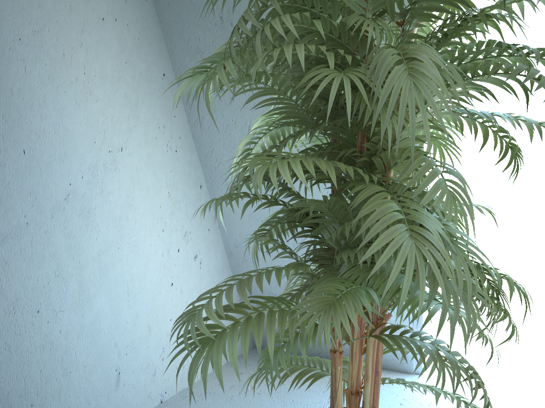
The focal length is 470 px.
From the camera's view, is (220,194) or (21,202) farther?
(220,194)

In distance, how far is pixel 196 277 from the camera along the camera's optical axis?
98.0 inches

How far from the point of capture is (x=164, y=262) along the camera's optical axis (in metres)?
2.21

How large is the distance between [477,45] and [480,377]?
0.74 m

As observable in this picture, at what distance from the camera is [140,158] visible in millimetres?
2008

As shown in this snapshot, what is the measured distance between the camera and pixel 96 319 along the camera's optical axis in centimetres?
180

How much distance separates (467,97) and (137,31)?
153 centimetres

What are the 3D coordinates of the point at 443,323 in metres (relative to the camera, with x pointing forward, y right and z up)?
(0.82, 0.30, -0.21)

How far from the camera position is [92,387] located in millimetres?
1801

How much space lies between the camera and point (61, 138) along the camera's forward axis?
160cm

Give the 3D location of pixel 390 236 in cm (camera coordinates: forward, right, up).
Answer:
(70, 18, -5)

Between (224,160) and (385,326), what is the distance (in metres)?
1.45

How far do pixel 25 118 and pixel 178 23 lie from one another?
0.87 meters

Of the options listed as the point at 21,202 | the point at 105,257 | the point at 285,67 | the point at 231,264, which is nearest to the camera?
the point at 285,67

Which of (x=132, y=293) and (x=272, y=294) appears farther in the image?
(x=272, y=294)

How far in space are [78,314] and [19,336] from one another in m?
0.25

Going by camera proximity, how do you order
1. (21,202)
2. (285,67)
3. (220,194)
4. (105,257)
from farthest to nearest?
(220,194)
(105,257)
(21,202)
(285,67)

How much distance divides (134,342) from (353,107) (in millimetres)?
1466

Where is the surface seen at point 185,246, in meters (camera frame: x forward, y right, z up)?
(2.38, -0.44, -0.22)

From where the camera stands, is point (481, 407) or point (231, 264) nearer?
point (481, 407)

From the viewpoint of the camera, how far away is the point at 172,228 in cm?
226

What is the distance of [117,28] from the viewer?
1.84 meters

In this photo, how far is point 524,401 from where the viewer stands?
99.5 inches
